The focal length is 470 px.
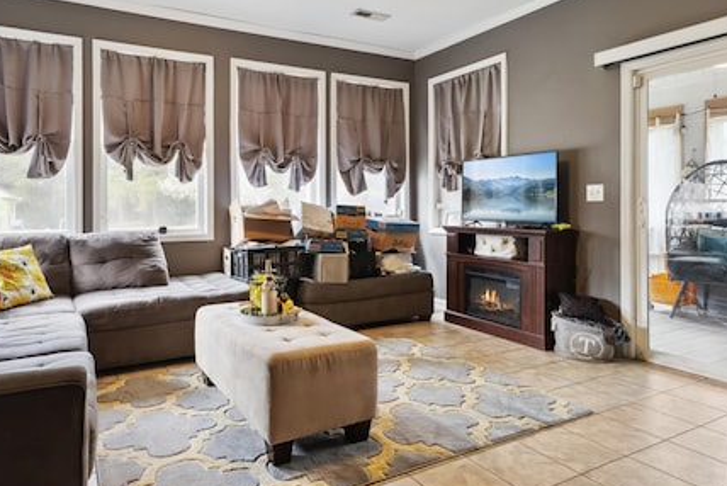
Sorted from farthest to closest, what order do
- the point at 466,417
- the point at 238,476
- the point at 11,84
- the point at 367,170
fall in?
the point at 367,170 > the point at 11,84 > the point at 466,417 > the point at 238,476

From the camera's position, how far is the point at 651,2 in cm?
348

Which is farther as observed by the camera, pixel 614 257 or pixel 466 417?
pixel 614 257

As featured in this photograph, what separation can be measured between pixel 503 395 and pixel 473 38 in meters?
3.54

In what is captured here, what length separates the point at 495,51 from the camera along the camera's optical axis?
181 inches

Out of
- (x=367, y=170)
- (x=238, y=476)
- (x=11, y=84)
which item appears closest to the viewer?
(x=238, y=476)

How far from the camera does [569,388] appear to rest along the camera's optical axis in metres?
3.08

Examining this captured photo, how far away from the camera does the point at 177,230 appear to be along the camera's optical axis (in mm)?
4173

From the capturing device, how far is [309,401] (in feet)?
6.62

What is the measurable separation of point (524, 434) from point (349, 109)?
12.2 ft

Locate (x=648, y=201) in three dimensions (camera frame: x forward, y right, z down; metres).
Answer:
(3.66, 2.01, -0.31)

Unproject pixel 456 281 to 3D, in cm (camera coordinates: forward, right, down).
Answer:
(456, 83, 35)

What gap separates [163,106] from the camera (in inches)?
156

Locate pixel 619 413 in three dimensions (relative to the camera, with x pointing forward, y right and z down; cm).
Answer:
(274, 133, 90)

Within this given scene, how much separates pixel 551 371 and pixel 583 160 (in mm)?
1698

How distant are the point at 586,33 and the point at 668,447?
3.01m

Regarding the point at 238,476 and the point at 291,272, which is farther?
the point at 291,272

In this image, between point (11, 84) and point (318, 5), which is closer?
point (11, 84)

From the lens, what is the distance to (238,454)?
207cm

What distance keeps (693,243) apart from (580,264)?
75 cm

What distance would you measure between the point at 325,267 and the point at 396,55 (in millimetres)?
2840

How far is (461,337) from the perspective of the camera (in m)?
4.15

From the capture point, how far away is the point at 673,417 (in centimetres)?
273
